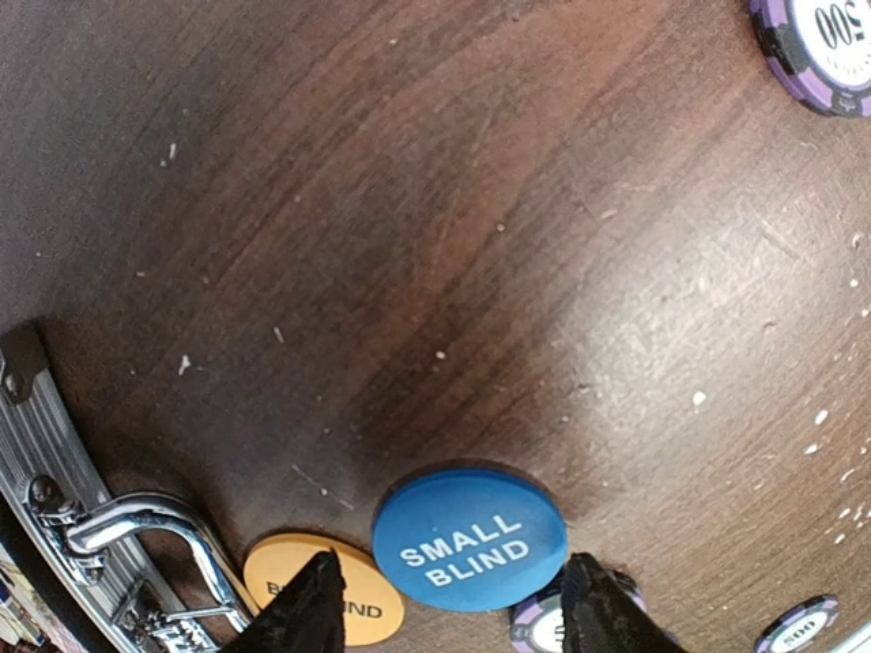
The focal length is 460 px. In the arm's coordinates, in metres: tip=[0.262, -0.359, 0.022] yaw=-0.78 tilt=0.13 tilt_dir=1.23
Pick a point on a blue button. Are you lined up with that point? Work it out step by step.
Blue button: pixel (470, 540)
Where the gripper would land: (454, 546)
Error right in the image ≈ 0.004 m
Error up in the image ≈ 0.002 m
Image right, in the arm's axes = (cos(yaw), sin(yaw)) = (cos(-0.78), sin(-0.78)) = (0.711, -0.703)
Image up, in the arm's axes = (-sin(yaw), cos(yaw)) = (0.703, 0.711)
Move = error right × image right + error up × image up = 0.004 × (0.711, -0.703) + 0.002 × (0.703, 0.711) = (0.004, -0.001) m
New position = tip + move = (0.262, -0.359) + (0.004, -0.001) = (0.266, -0.360) m
Distance to move = √(0.004² + (-0.001)²) = 0.004 m
Lined up (within 0.02 m)? 0.004 < 0.02, so yes
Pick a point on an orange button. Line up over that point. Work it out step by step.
Orange button: pixel (373, 604)
Where the gripper would land: (454, 546)
Error right in the image ≈ -0.023 m
Error up in the image ≈ -0.028 m
Image right, in the arm's axes = (cos(yaw), sin(yaw)) = (cos(-0.78), sin(-0.78)) = (0.711, -0.703)
Image up, in the arm's axes = (-sin(yaw), cos(yaw)) = (0.703, 0.711)
Move = error right × image right + error up × image up = -0.023 × (0.711, -0.703) + (-0.028) × (0.703, 0.711) = (-0.036, -0.004) m
New position = tip + move = (0.262, -0.359) + (-0.036, -0.004) = (0.226, -0.363) m
Distance to move = √((-0.036)² + (-0.004)²) = 0.036 m
Lined up to begin with (within 0.02 m)? 0.036 ≥ 0.02, so no
